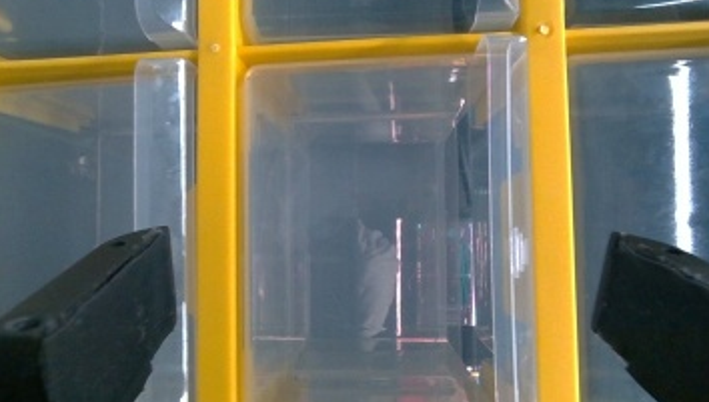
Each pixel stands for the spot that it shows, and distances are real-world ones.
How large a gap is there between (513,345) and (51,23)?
177 millimetres

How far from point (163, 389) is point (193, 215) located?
0.051 meters

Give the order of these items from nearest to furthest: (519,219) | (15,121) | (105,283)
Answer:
(105,283) < (519,219) < (15,121)

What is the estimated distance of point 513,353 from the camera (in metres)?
0.121

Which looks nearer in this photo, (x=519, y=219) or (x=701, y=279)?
(x=701, y=279)

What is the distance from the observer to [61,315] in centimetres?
5.5

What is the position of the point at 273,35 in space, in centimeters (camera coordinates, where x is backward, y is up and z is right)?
(-13.5, 5.2, -2.5)

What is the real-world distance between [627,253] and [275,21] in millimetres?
114

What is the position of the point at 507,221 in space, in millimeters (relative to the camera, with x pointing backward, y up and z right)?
(-122, -6, 42)

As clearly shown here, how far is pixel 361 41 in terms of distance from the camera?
130mm

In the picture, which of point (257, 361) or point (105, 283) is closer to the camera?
point (105, 283)

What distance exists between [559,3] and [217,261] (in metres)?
0.123

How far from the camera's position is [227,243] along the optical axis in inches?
5.01

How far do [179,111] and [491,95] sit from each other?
3.61 inches

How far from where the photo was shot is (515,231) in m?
0.122

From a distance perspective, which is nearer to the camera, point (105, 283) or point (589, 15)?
point (105, 283)

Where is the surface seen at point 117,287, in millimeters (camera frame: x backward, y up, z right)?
(-67, -14, -38)

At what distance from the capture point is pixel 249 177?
13.3cm

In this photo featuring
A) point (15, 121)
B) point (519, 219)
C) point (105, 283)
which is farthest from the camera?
point (15, 121)

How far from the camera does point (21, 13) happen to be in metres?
0.142

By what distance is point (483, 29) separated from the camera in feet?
0.419

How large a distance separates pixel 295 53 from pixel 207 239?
62mm

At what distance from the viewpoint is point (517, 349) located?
0.120 metres
